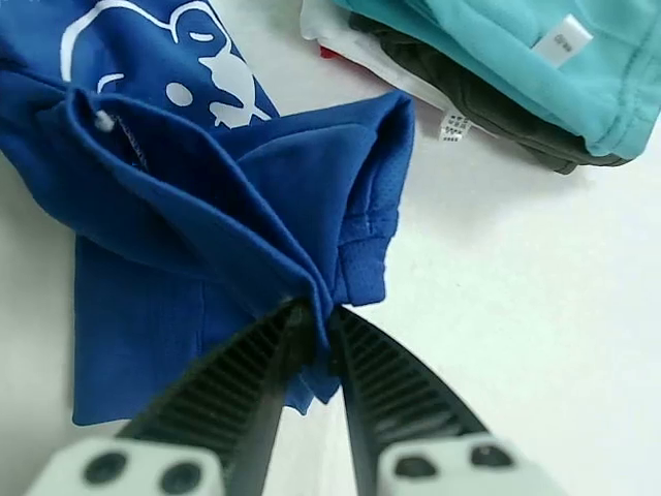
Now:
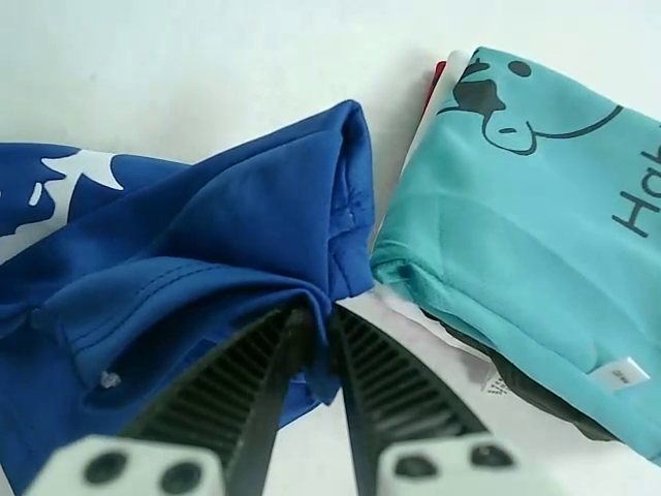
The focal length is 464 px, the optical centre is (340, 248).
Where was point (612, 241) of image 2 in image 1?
out of view
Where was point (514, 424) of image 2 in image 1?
[473, 172]
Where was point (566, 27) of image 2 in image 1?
out of view
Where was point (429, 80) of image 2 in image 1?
out of view
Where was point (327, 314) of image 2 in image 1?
on the gripper
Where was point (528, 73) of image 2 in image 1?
out of view
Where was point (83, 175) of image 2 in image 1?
out of view
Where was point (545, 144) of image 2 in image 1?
out of view
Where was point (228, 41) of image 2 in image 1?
out of view
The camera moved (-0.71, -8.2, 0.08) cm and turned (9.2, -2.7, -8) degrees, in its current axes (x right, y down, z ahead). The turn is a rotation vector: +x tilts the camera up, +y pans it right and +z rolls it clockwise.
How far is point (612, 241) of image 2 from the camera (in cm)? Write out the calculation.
Match in image 1: out of view, so can't triangulate
Depth ≈ 19.9 cm
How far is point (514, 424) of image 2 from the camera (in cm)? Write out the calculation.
Match in image 1: (473, 172)
Lens distortion: small
Without the rotation = (473, 172) rotated by (-9.2, 2.7, 8) degrees = (500, 267)
Parallax in y = 267 - 424 = -157 px
Pixels from centre = 267 - 248 = 19 px
Depth = (focal length · move down - pixels from centre · move ahead) / parallax = (464 · (-8.2) - 19 · 0.08) / (-157) = (-3804.8 - 1.52) / (-157) = -3806.32 / (-157) = 24.2 cm
